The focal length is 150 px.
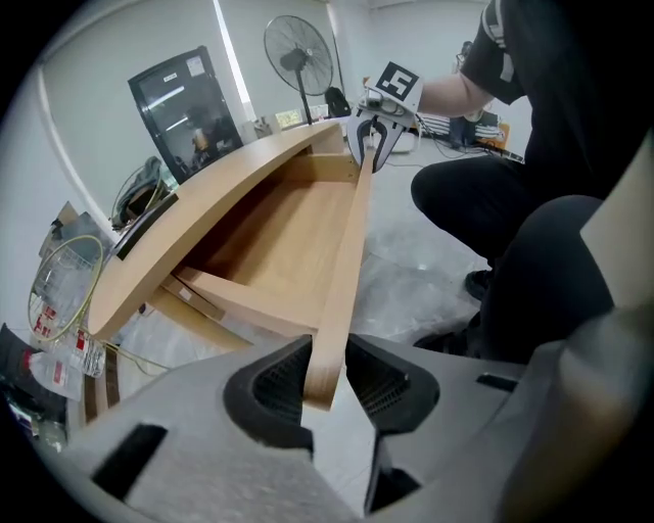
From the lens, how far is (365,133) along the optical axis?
0.861 ft

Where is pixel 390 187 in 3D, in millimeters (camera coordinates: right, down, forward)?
(439, -491, 945)

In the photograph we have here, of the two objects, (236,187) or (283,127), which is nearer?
(236,187)

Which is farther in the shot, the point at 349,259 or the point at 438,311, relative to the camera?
the point at 438,311

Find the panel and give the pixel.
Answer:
[342,266]

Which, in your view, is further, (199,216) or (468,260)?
(468,260)

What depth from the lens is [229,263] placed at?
181 millimetres

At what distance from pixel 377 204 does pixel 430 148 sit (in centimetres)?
153.7

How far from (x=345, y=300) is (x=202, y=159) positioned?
944 mm

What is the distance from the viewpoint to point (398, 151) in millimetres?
1372

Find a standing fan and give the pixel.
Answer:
[297, 57]

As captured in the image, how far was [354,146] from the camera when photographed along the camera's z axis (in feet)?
0.81

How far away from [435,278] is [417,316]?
178 mm

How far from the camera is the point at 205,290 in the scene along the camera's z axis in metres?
0.12

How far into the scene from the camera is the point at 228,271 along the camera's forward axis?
17.2cm

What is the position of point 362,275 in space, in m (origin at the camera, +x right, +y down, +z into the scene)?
(0.141, 0.062, 0.591)

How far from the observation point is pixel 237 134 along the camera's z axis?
609mm

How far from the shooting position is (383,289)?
21.13 inches

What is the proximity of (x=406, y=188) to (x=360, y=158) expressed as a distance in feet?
2.82
